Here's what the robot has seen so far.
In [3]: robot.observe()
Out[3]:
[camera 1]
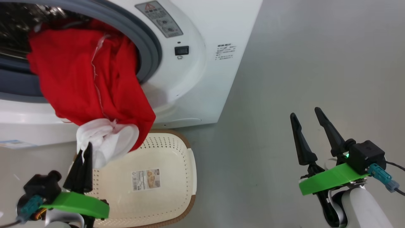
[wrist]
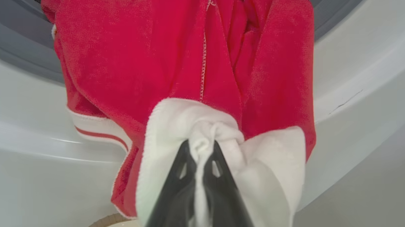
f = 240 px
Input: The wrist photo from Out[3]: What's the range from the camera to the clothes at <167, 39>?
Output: The depth of the clothes at <167, 39> is 188 mm.
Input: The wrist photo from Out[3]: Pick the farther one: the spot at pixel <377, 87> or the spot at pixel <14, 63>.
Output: As for the spot at pixel <377, 87> and the spot at pixel <14, 63>, the farther away is the spot at pixel <377, 87>.
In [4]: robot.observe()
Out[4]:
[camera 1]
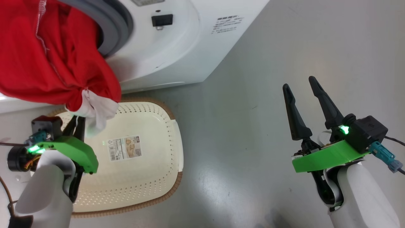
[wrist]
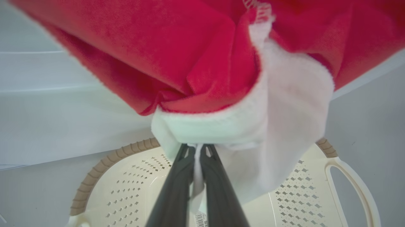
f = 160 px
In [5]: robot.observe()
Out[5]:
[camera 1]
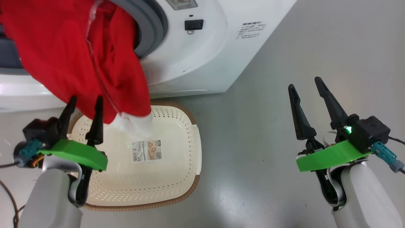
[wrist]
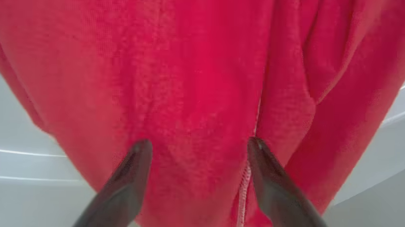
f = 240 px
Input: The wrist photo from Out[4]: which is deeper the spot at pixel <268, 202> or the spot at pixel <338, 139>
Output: Of the spot at pixel <268, 202> and the spot at pixel <338, 139>, the one farther from the camera is the spot at pixel <338, 139>.
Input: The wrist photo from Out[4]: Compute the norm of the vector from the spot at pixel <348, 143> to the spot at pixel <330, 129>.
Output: The segment joining the spot at pixel <348, 143> and the spot at pixel <330, 129> has a length of 63 mm.
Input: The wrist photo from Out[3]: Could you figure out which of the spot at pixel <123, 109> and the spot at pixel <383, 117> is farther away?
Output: Of the spot at pixel <123, 109> and the spot at pixel <383, 117>, the one with the larger depth is the spot at pixel <383, 117>.
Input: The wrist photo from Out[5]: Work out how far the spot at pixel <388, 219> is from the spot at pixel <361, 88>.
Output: The distance separating the spot at pixel <388, 219> and the spot at pixel <361, 88> is roughly 522 mm.
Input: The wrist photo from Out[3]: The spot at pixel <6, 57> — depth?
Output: The spot at pixel <6, 57> sits 188 mm from the camera.
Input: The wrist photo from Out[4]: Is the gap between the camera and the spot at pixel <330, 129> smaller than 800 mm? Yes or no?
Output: Yes.
